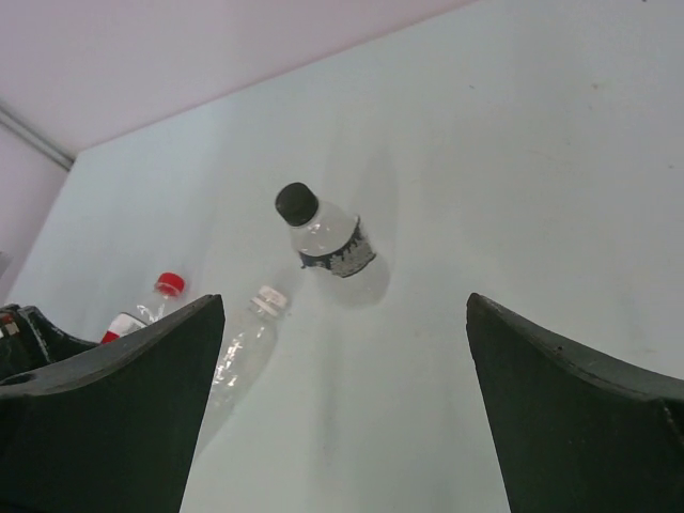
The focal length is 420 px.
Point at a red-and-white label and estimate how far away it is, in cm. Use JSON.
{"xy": [124, 323], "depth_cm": 45.0}
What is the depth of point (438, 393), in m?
0.35
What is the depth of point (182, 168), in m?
0.69
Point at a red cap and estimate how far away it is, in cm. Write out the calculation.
Pixel: (169, 282)
Edges: (158, 278), (183, 290)
Size in pixels = √((183 - 158)² + (290 - 278)²) = 28 px
True size ≈ 3.4 cm
Distance = focal length · true size / size in pixels = 420 · 3.4 / 28 = 51.0 cm
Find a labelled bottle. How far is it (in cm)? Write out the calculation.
Pixel: (331, 243)
Edges: (301, 262), (361, 226)
Size in pixels = √((361 - 301)² + (262 - 226)²) = 70 px
True size ≈ 5.9 cm
Distance = focal length · true size / size in pixels = 420 · 5.9 / 70 = 35.4 cm
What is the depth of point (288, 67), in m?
0.70
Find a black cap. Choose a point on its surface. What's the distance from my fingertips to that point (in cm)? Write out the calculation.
Where the fingertips would meet: pixel (343, 306), depth ≈ 14.9 cm
Black cap: pixel (295, 202), depth ≈ 30.8 cm
Forward = object depth - fingertip depth = 30.8 - 14.9 = 15.9 cm
Right of the fingertips ≈ -3.6 cm
Down from the fingertips ≈ -5.8 cm
Total distance = √(forward² + right² + down²) = √(15.9² + (-3.6)² + (-5.8)²) = 17.3 cm
